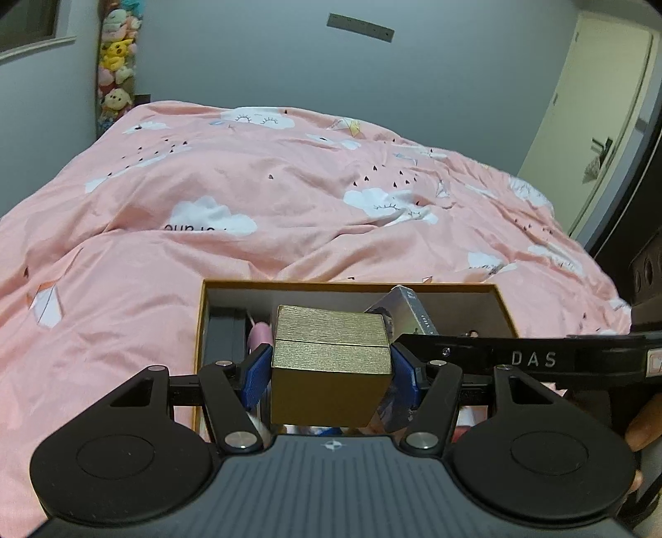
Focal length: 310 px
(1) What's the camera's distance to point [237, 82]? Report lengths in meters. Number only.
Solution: 1.616
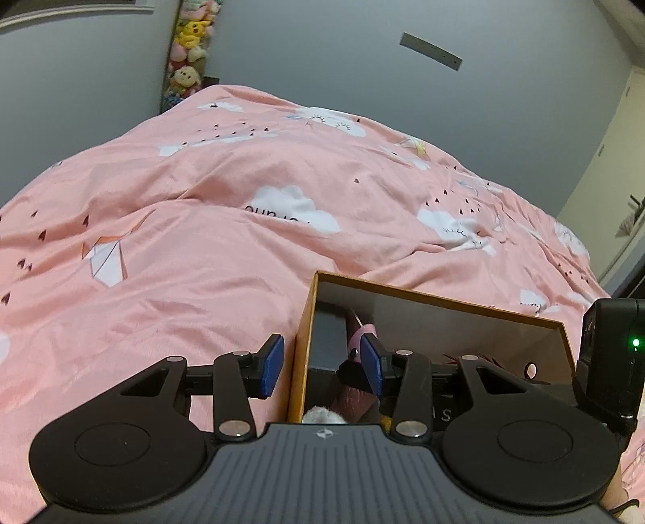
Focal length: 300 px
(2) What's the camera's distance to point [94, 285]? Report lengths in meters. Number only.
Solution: 0.253
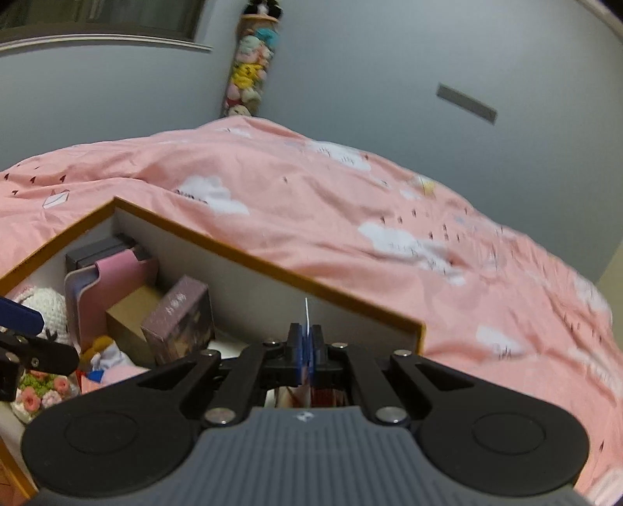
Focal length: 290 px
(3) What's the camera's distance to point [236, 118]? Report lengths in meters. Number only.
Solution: 1.033
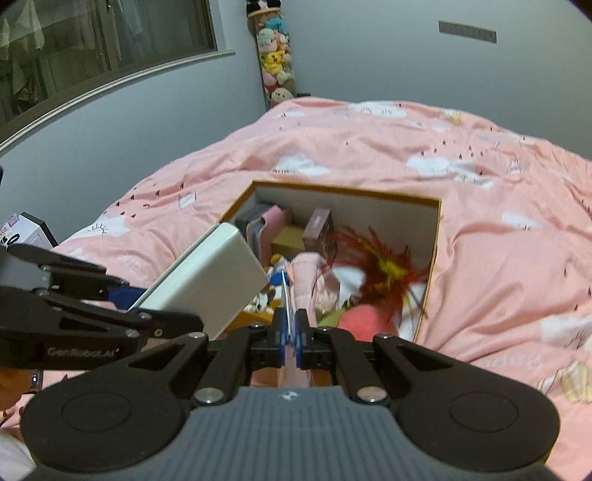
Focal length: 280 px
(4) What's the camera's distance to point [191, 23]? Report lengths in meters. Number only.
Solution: 1.409
